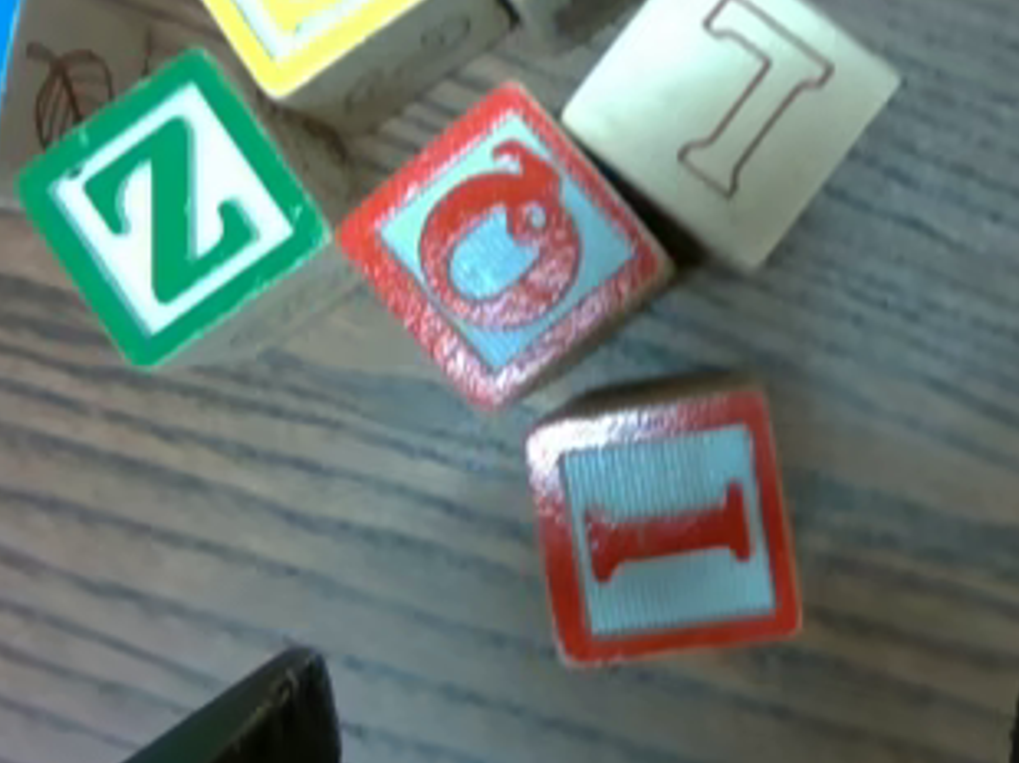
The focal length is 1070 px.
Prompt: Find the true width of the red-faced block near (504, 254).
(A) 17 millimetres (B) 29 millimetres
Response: B

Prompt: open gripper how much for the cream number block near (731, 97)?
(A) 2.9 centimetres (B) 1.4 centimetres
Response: A

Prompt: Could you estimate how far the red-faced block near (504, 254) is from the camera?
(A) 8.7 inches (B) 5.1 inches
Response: B

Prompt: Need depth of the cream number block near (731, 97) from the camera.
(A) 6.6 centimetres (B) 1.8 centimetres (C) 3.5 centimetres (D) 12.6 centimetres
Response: D

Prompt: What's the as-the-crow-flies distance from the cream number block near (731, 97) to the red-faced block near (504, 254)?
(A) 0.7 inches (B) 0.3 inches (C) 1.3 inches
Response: C

